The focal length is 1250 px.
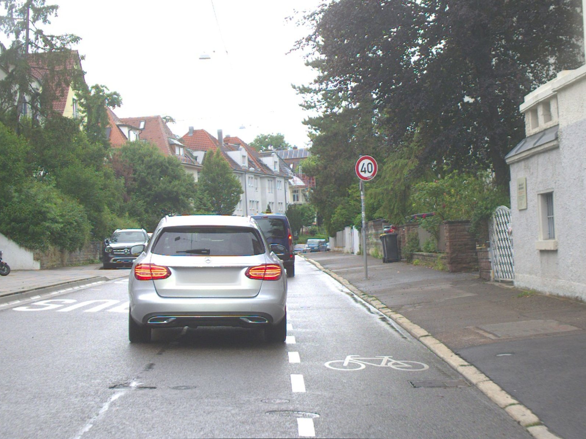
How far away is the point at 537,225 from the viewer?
1970cm

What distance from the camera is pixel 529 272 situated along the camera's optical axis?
67.6 ft

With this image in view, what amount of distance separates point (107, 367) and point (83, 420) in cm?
294

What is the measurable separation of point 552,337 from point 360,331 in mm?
3616

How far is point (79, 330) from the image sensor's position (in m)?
16.0

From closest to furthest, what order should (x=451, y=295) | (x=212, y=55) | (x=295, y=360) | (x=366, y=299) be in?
(x=295, y=360) → (x=451, y=295) → (x=366, y=299) → (x=212, y=55)

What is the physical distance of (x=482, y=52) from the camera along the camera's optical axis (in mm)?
22507

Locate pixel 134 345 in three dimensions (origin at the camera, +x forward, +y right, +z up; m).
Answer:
(13.82, -1.74, -1.38)

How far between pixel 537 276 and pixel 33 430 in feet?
41.9

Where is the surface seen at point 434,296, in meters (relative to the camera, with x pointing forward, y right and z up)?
(20.94, 2.35, -1.27)

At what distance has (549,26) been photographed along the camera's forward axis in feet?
73.2

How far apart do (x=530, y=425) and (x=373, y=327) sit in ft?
25.8

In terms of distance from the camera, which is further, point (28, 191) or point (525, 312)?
point (28, 191)

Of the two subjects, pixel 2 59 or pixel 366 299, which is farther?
pixel 2 59

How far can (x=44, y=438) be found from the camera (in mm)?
8093

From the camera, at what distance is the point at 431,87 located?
2290cm

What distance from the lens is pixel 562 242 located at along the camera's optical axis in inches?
703

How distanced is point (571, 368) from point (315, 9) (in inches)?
531

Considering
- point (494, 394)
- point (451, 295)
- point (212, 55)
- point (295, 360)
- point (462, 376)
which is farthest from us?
point (212, 55)

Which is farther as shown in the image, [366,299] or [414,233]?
[414,233]

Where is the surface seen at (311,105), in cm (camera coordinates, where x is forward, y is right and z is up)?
(7899, 113, 714)

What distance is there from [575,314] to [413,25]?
9176 mm

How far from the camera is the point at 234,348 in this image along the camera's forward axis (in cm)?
1361
